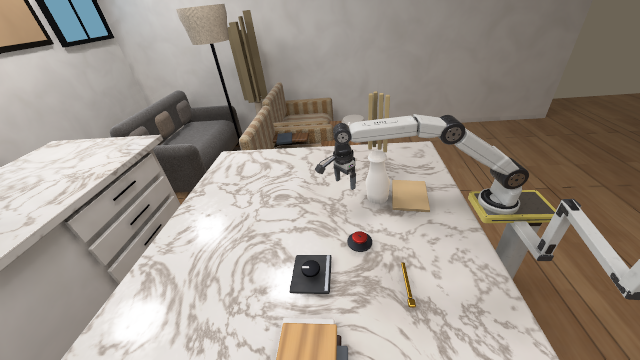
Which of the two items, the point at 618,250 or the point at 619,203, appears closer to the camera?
the point at 618,250

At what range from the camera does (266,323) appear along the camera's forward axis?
0.833 metres

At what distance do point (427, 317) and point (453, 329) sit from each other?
0.072 metres

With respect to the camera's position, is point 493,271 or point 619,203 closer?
point 493,271

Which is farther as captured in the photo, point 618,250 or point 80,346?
point 618,250

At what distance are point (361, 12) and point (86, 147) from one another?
10.499ft

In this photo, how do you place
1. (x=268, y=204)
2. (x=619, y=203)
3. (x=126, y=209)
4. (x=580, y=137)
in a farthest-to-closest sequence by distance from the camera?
(x=580, y=137), (x=619, y=203), (x=126, y=209), (x=268, y=204)

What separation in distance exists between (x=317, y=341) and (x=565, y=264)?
7.026ft

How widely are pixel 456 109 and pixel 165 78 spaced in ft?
14.159

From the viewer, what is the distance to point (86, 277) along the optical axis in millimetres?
1586

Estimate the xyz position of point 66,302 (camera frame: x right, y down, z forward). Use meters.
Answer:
(-1.409, 0.681, 1.471)

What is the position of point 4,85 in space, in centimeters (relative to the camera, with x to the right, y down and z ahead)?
(-289.3, -86.6, 242.6)

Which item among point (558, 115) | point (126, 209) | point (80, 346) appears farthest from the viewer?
point (558, 115)

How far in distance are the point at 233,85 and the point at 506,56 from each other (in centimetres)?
373.2

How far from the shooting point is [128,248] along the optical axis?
6.058 feet

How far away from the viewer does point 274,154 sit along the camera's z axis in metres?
1.753

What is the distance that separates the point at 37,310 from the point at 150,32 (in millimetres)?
3587

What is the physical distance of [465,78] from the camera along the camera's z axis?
142.39 inches

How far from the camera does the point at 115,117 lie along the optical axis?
3.569 metres

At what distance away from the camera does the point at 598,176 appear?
2.666m

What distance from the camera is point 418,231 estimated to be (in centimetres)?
108.5

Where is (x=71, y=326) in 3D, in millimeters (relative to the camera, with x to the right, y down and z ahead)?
(-1402, 826, 1493)

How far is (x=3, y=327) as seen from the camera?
1.204 m
